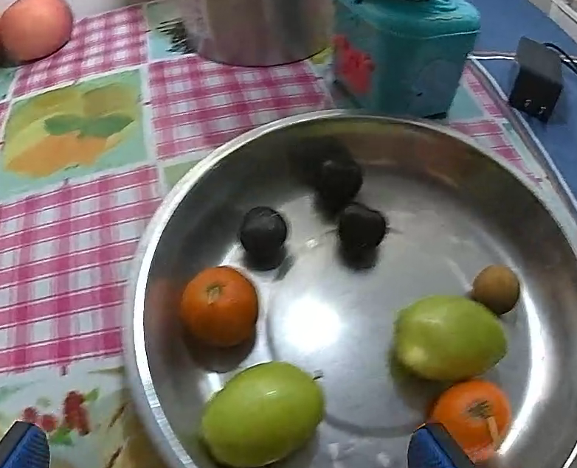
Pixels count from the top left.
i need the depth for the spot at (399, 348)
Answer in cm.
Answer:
approx. 19.1 cm
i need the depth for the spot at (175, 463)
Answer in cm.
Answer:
approx. 14.9 cm
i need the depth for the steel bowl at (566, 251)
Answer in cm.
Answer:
approx. 21.3 cm
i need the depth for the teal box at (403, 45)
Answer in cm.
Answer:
approx. 24.3 cm
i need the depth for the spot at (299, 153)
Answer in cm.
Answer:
approx. 25.6 cm
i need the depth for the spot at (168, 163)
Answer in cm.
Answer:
approx. 27.7 cm
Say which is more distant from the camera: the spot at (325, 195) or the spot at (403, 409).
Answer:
the spot at (325, 195)
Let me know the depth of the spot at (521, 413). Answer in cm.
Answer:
approx. 18.9 cm
